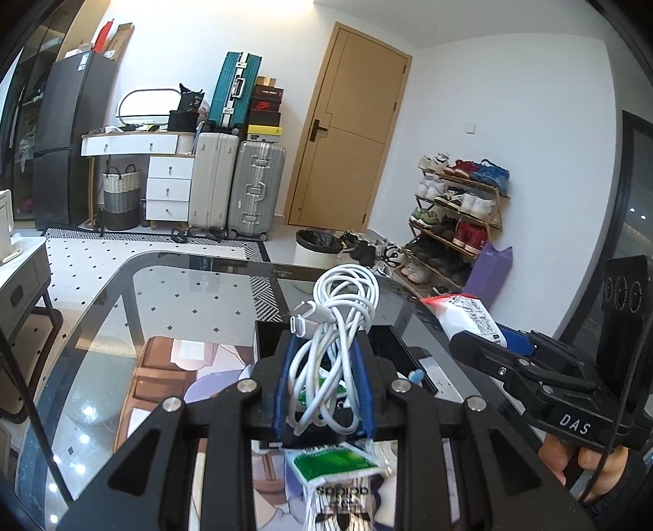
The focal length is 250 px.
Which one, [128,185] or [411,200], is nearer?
[128,185]

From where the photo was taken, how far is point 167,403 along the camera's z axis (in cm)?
6.1

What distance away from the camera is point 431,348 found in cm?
43.1

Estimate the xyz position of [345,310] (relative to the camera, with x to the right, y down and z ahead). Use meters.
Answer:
(0.010, 0.023, 0.130)

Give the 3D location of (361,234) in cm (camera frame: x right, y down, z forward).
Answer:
(35.9, -31.9, 254.6)

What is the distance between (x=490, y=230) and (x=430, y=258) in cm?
47.6

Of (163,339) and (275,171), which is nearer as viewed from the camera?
(163,339)

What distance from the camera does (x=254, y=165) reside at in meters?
1.624

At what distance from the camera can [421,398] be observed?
0.227 feet

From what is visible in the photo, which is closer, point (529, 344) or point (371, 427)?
point (371, 427)

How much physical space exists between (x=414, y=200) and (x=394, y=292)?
5.773ft

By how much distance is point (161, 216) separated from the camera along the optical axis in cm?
155.0

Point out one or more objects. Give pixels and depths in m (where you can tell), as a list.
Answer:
- glass table [183, 295]
- bin [317, 254]: 1.237 m
- coiled white charging cable [341, 311]
- packet [467, 314]: 0.145 m
- green sachet [335, 462]: 0.167 m
- black box [393, 340]: 0.301 m

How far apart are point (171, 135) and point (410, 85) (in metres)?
2.300

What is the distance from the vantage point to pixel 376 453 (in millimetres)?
193

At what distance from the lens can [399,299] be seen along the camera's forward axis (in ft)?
1.989

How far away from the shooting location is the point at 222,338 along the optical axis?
0.320 m
